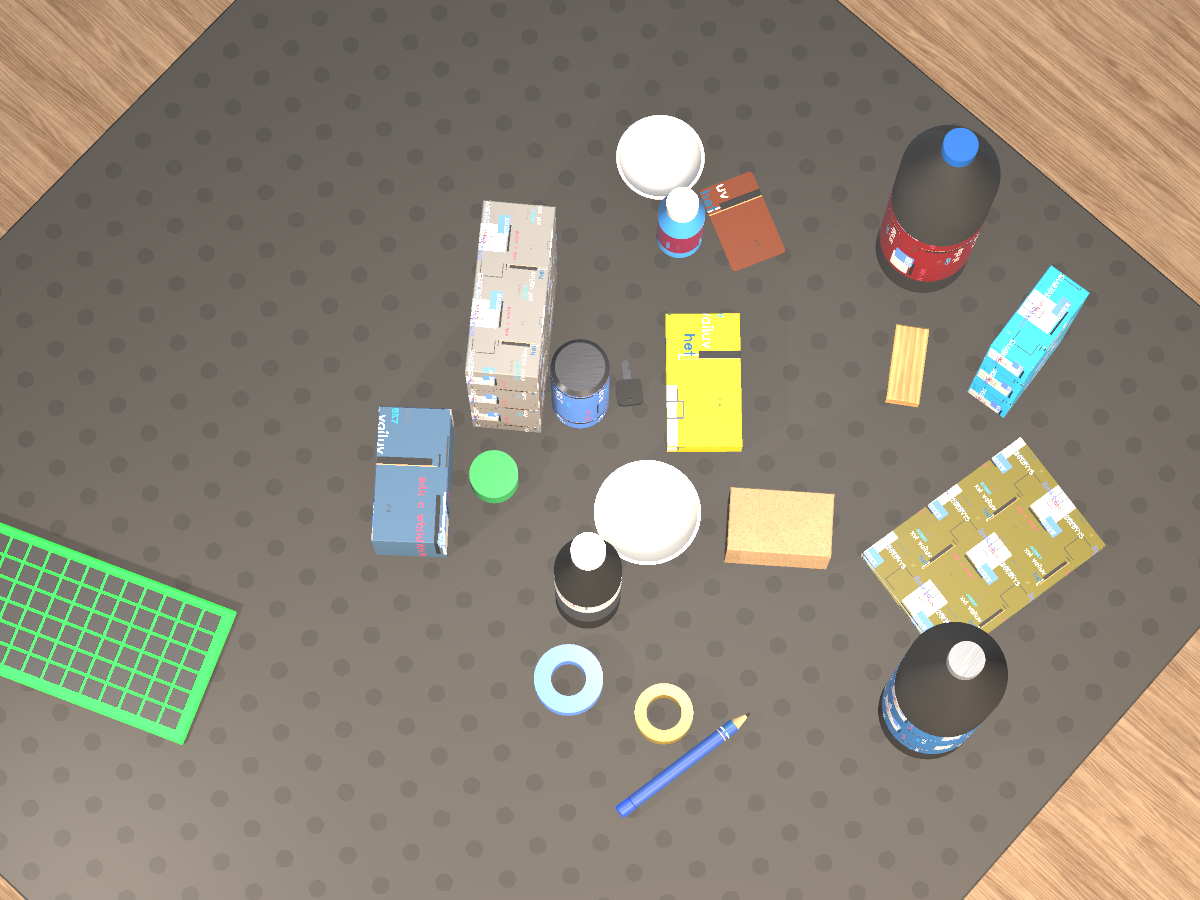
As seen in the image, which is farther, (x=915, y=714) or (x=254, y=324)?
(x=254, y=324)

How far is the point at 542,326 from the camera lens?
2713 millimetres

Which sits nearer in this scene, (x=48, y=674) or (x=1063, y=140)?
(x=48, y=674)

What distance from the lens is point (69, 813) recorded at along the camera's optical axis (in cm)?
283.2

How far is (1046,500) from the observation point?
9.463ft

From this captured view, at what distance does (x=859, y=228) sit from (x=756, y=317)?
13.1cm

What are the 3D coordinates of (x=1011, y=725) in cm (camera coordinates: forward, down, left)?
(285.4, 25.1, -37.5)

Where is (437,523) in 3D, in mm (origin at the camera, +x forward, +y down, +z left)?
(2821, 66, 147)

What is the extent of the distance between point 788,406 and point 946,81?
1155 millimetres

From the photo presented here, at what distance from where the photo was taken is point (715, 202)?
296.0 centimetres

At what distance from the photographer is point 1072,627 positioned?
9.429ft

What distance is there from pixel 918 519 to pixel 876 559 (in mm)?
54

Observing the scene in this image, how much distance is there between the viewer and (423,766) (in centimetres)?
284.3

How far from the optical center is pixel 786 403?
2.919 m

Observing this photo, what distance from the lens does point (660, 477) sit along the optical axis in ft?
9.483

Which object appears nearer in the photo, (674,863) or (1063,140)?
(674,863)

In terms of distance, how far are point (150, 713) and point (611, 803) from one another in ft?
1.396
